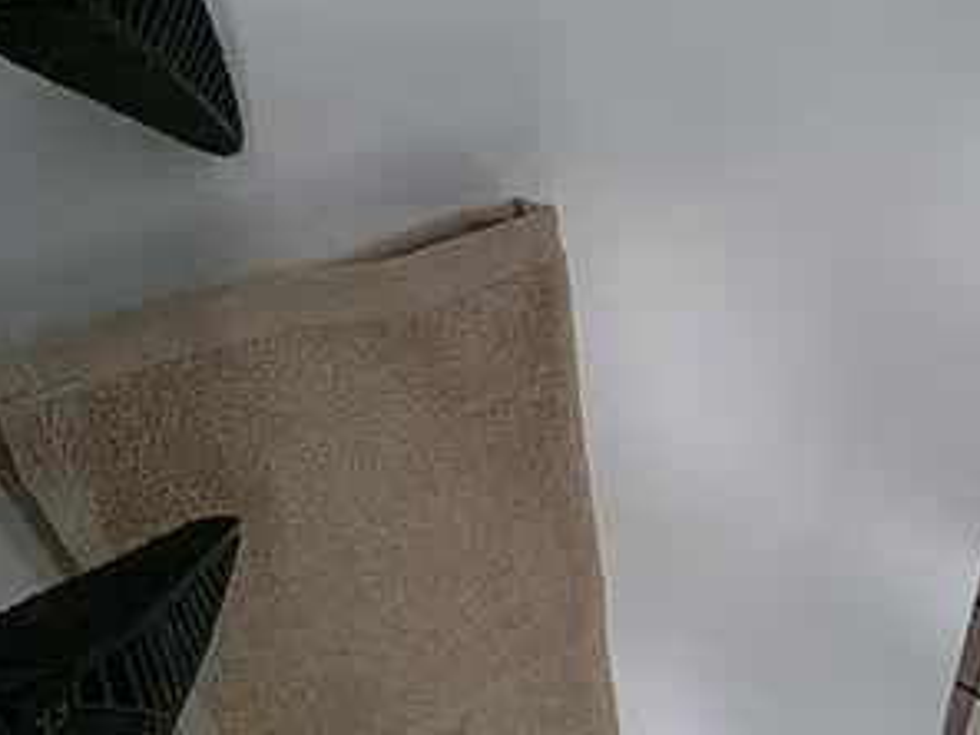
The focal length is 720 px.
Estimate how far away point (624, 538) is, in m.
0.326
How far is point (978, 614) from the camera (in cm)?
316.6
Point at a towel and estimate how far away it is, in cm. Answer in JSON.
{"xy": [332, 398], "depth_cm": 21.4}
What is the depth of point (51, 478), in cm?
17.7
